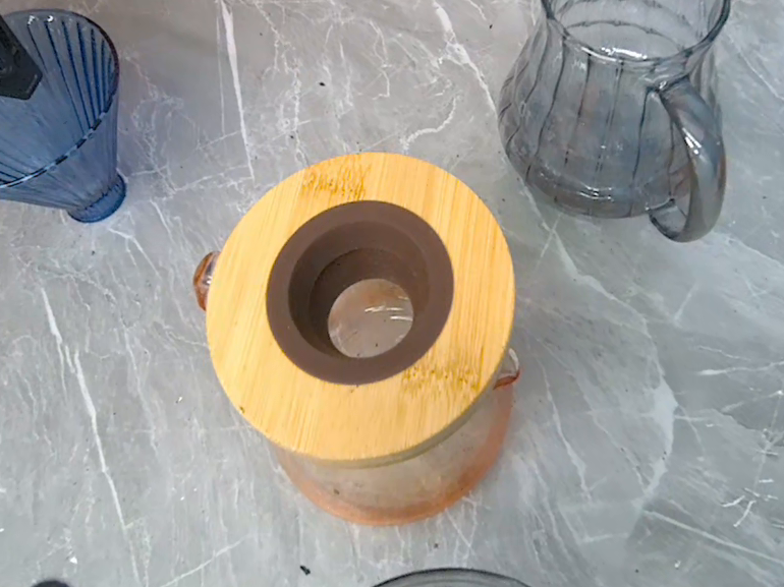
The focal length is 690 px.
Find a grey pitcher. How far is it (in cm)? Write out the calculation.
Position in the image: (614, 144)
Edges: (525, 45), (714, 98)
Size in the image = sqrt((714 - 525)^2 + (98 - 45)^2) = 196 px
Actual size ≈ 8.4 cm
Depth = focal length * actual size / size in the image = 690 * 8.4 / 196 = 29.6 cm
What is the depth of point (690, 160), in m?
0.262
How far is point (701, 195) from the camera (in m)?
0.266
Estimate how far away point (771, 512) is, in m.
0.273
